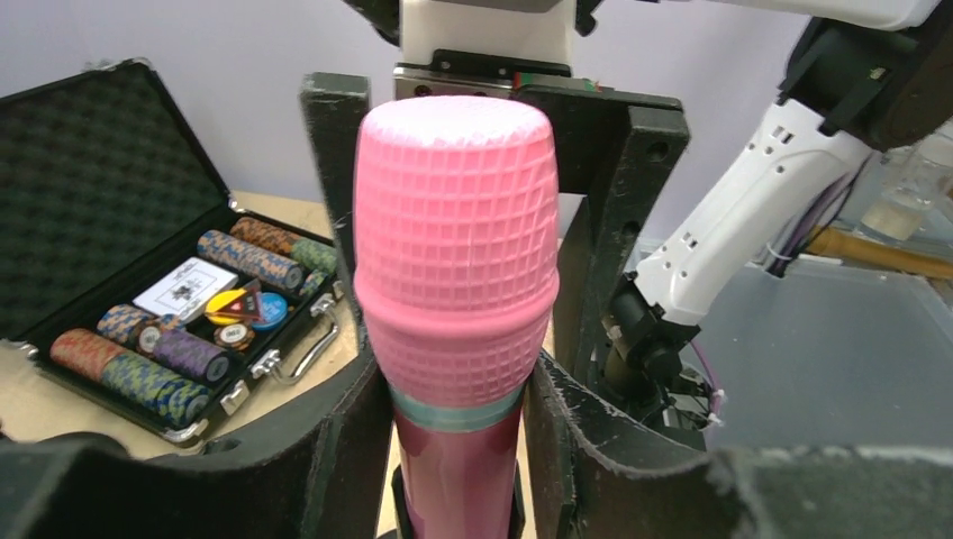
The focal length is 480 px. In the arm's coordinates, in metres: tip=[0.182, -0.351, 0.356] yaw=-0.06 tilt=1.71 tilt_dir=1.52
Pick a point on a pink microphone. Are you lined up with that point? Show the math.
Pink microphone: at (454, 174)
Going straight down, the gripper lands at: (458, 352)
Error right in the image ≈ -0.002 m
Error up in the image ≈ -0.026 m, after correcting for the viewing angle (in raw pixels, the point is above the landing spot)
Image right, in the arm's axes = (cos(yaw), sin(yaw)) = (cos(-0.06), sin(-0.06)) = (0.998, -0.060)
Image up, in the arm's axes = (-sin(yaw), cos(yaw)) = (0.060, 0.998)
Move = error right * image right + error up * image up = -0.002 * (0.998, -0.060) + (-0.026) * (0.060, 0.998) = (-0.004, -0.026) m
Target = tip + move = (0.182, -0.351) + (-0.004, -0.026) = (0.178, -0.377) m
Length of the move = sqrt((-0.004)^2 + (-0.026)^2) = 0.026 m
Lined up (within 0.02 m)? 0.026 >= 0.02, so no
